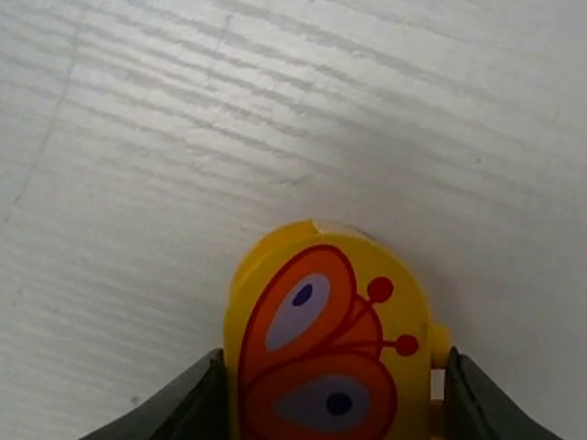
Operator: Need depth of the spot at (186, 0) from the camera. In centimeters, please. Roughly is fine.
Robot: About 16 centimeters from the camera.
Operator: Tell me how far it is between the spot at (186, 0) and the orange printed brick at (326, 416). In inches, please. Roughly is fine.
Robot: I'd say 4 inches.
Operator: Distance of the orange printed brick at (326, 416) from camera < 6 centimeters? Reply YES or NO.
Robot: NO
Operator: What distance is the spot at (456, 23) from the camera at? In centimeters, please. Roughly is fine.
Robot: That's 16 centimeters.
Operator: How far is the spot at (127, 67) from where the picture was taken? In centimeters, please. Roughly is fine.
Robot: 17 centimeters or so.
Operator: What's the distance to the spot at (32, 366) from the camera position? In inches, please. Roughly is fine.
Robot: 7 inches from the camera.
